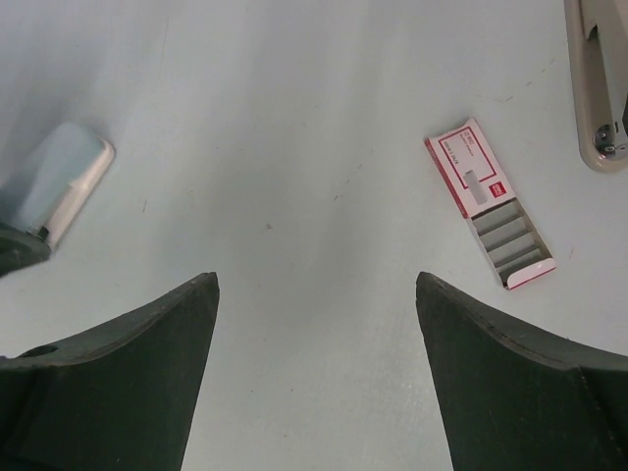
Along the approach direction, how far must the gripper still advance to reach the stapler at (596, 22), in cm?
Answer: About 21.7 cm along the axis.
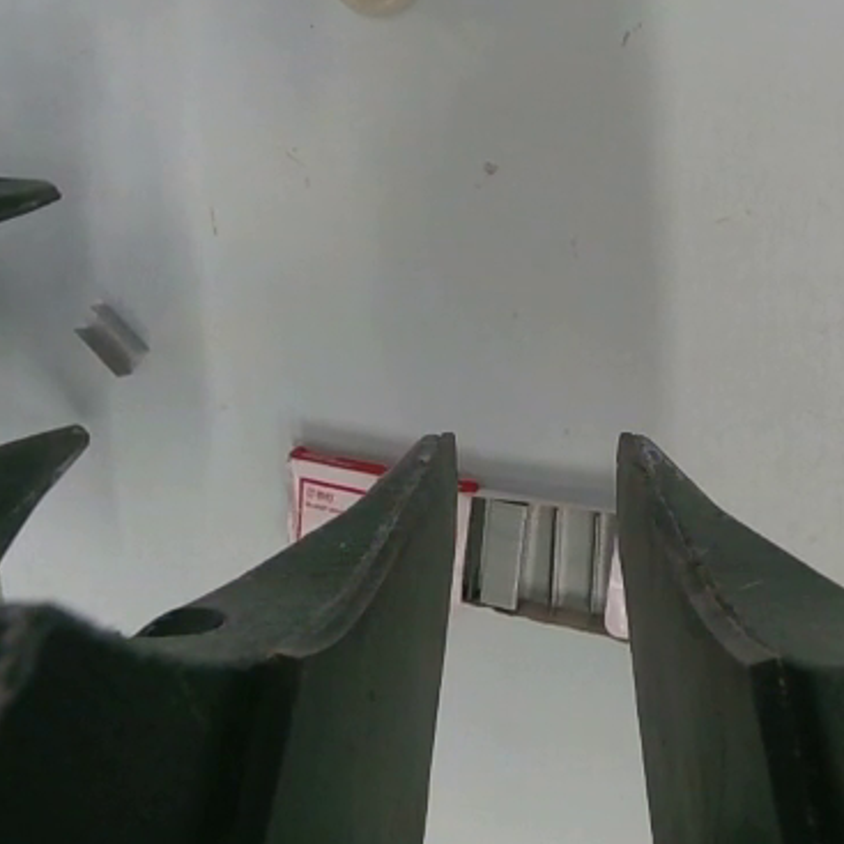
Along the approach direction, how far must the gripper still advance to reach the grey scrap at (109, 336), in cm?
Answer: About 13.8 cm along the axis.
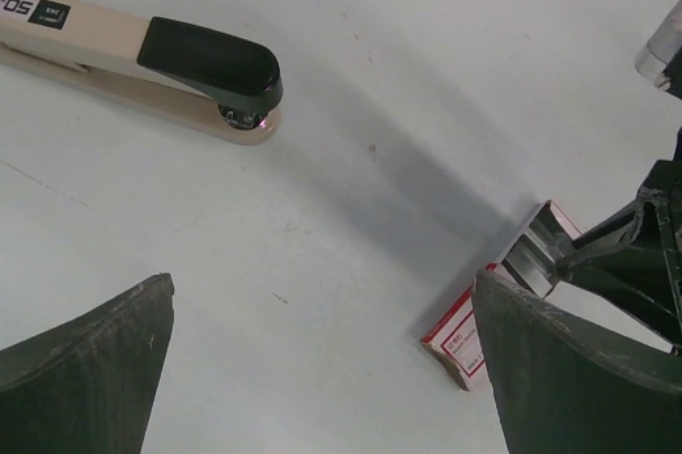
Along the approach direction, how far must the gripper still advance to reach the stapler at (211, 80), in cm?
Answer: About 11.3 cm along the axis.
